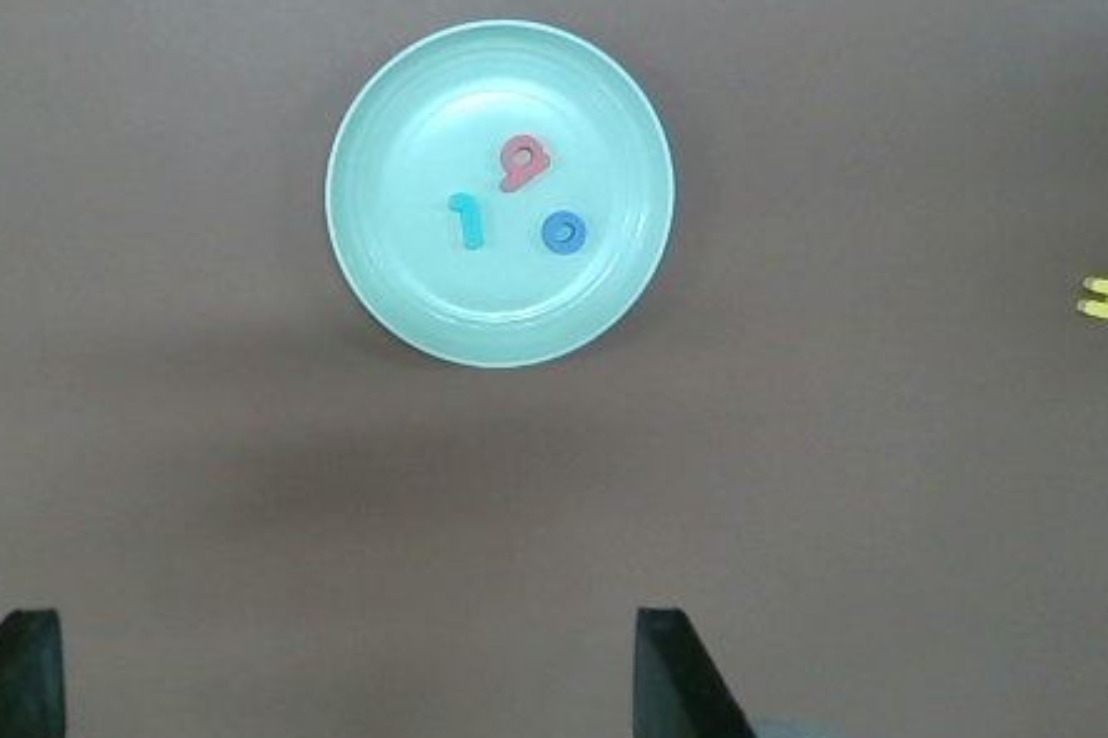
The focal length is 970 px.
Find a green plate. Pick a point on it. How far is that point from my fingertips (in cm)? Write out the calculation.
Where the fingertips would meet: at (352, 630), depth ≈ 16.4 cm
Green plate: at (501, 188), depth ≈ 56.7 cm
Forward = object depth − fingertip depth = 56.7 − 16.4 = 40.3 cm
Right of the fingertips ≈ 6.2 cm
Down from the fingertips ≈ -10.6 cm
Distance = √(forward² + right² + down²) = √(40.3² + 6.2² + (-10.6)²) = 42.1 cm
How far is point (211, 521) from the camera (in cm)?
60.1
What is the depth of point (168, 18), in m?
0.554
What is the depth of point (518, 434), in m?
0.597
